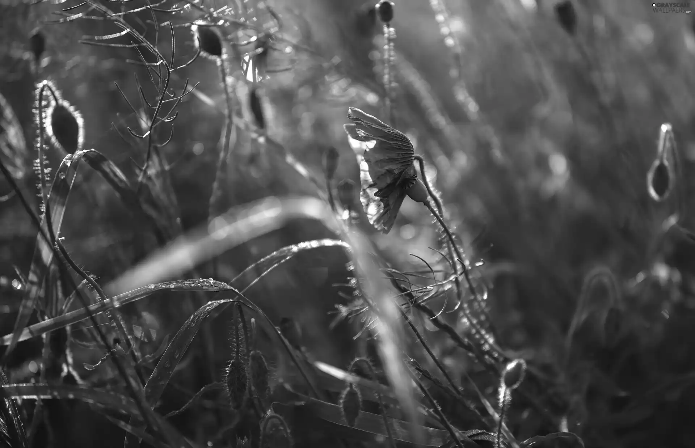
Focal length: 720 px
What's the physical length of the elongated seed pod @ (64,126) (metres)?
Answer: 0.024 metres.
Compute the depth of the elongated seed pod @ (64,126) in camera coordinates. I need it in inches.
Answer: 12.2 inches.
